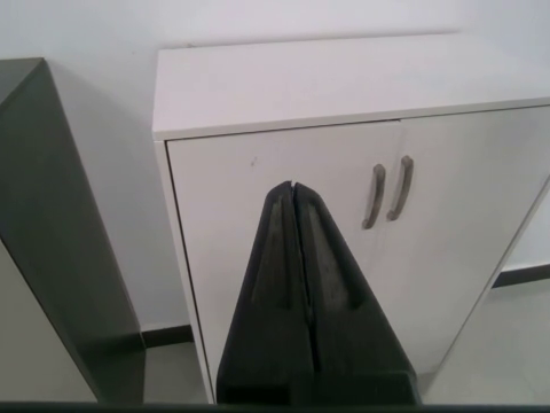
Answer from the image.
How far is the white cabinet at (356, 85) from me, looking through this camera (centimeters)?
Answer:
43.6 centimeters.
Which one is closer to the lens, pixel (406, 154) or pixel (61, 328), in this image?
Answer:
Pixel (406, 154).
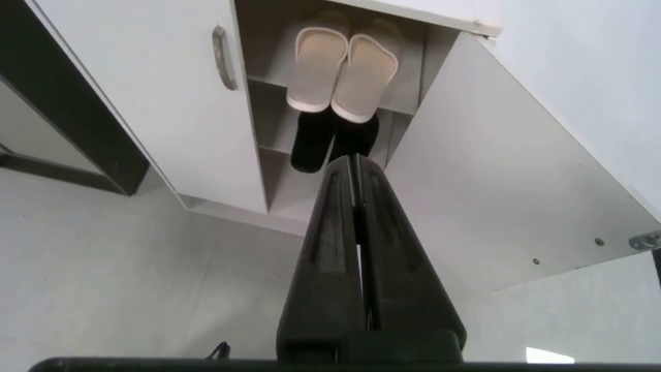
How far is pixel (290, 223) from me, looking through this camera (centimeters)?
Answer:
101.0 centimeters.
